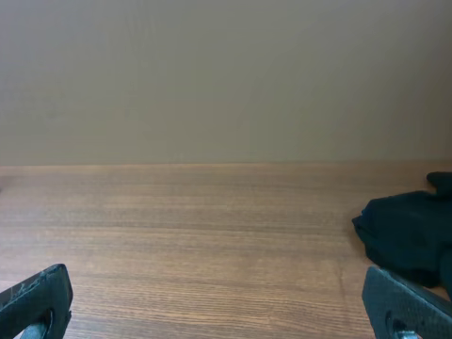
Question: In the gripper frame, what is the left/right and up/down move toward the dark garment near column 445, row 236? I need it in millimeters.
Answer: right by 247 / down by 139

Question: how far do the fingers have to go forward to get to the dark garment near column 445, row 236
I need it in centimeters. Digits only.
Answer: 20.7

